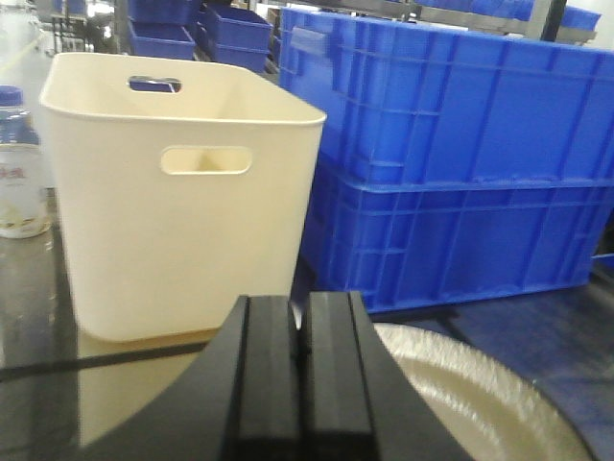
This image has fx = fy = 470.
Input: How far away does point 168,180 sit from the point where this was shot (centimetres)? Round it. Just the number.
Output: 38
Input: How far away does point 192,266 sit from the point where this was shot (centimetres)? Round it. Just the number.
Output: 43
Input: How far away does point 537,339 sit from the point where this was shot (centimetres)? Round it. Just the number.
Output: 55
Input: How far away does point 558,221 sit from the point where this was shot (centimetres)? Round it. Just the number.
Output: 60
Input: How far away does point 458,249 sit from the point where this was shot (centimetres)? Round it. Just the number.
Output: 56
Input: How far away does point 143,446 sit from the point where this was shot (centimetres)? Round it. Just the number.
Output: 6
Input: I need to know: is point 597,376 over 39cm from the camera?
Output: yep
